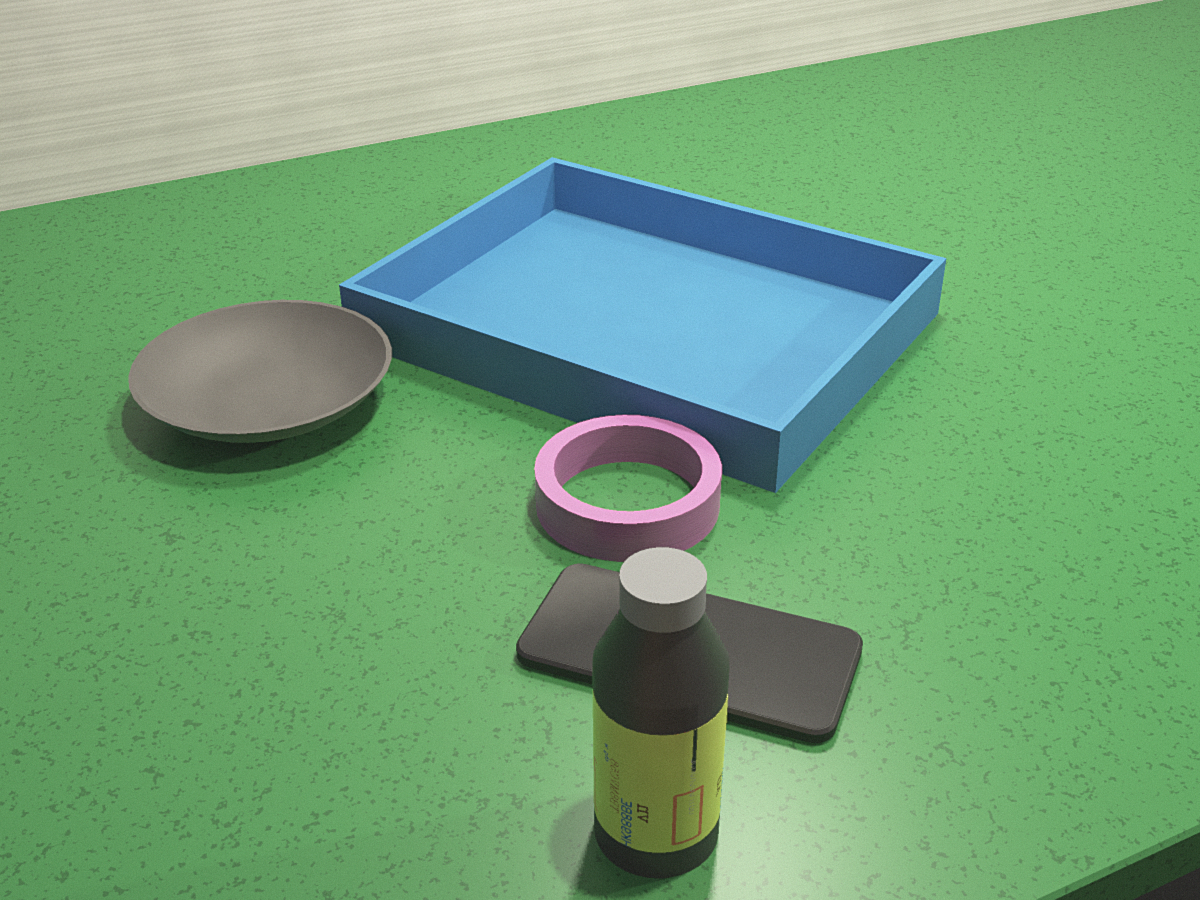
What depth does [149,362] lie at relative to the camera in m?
0.807

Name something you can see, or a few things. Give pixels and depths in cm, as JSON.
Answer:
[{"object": "bowl", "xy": [260, 370], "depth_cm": 83.5}]

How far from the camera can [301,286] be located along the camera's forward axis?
930 mm

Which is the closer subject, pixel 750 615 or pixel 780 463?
pixel 750 615

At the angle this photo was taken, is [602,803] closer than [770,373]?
Yes

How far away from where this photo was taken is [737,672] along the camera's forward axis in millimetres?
617

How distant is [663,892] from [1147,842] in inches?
7.52

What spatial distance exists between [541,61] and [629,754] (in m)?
0.785

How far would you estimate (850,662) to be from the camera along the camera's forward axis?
2.039 feet

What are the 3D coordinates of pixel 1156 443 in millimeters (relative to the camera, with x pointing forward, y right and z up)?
(775, 306, 4)

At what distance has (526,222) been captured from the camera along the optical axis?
993 mm

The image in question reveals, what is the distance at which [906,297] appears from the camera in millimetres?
833

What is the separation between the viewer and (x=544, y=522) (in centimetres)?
71.2

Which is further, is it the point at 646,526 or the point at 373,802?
the point at 646,526

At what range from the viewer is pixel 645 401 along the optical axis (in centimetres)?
75.8

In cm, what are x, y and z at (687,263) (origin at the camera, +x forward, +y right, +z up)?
(94.8, 5.9, 12.6)

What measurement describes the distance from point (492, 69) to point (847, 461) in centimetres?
54.0

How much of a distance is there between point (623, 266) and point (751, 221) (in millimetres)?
90
